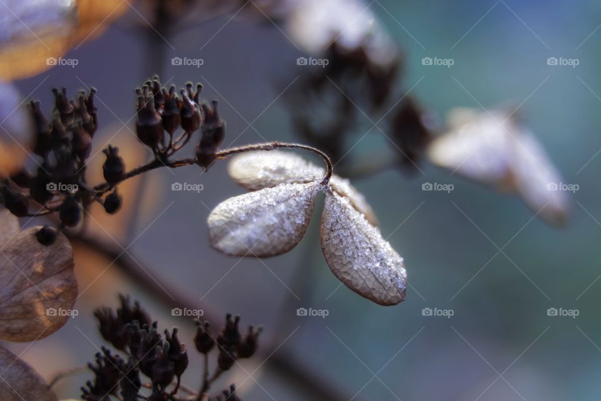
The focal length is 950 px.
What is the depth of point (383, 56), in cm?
16.5
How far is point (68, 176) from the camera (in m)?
0.109
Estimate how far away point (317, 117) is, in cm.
16.4
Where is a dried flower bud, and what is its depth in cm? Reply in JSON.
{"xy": [148, 120], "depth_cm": 11.1}
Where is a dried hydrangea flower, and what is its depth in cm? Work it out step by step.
Pixel: (291, 220)
Edge pixels: (229, 173), (405, 274)
Size in the image = sqrt((405 - 229)^2 + (274 - 173)^2) = 203 px
True size ≈ 2.3 cm
Depth = focal length * true size / size in the image = 950 * 2.3 / 203 = 10.8 cm
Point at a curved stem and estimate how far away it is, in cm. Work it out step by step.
Pixel: (219, 156)
Edge pixels: (93, 188), (320, 150)
Size in the image = sqrt((320 - 93)^2 + (188 - 150)^2) = 230 px
True size ≈ 2.7 cm
Depth = focal length * true size / size in the image = 950 * 2.7 / 230 = 11.2 cm
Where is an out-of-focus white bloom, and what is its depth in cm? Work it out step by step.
Pixel: (501, 158)
Edge pixels: (449, 124), (568, 202)
Size in the image = sqrt((568 - 449)^2 + (202 - 124)^2) = 142 px
True size ≈ 2.3 cm
Depth = focal length * true size / size in the image = 950 * 2.3 / 142 = 15.4 cm
